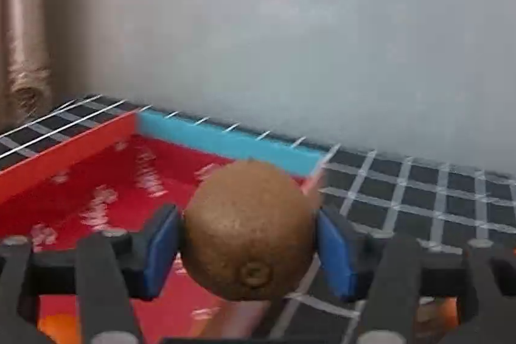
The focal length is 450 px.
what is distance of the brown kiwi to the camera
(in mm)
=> 109 mm
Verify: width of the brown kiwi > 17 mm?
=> yes
